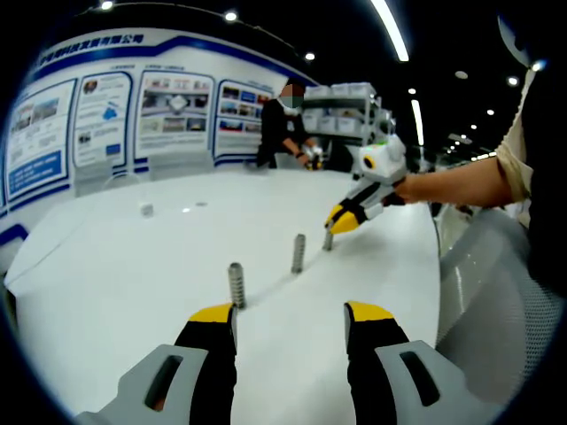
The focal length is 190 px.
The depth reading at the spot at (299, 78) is 107.9 inches.
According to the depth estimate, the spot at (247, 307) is 7.5 inches from the camera.
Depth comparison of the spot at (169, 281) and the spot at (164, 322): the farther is the spot at (169, 281).
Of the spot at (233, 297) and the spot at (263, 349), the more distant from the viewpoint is the spot at (233, 297).
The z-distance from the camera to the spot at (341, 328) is 6.6 inches.
